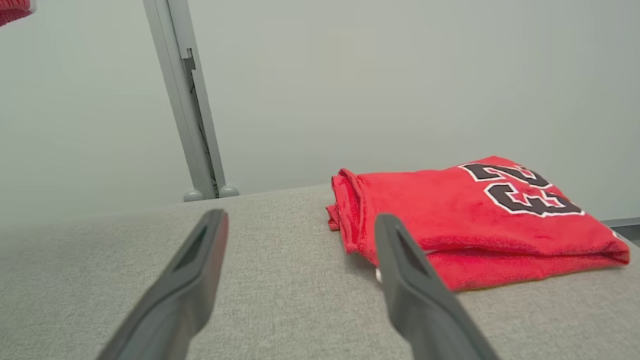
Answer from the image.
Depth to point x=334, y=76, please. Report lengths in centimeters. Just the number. 65.6
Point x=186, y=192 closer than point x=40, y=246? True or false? False.
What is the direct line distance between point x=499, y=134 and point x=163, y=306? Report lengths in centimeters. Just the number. 76.5
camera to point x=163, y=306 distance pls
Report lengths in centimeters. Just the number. 7.1
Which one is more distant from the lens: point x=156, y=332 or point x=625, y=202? point x=625, y=202
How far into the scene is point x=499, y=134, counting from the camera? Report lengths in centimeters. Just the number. 73.1
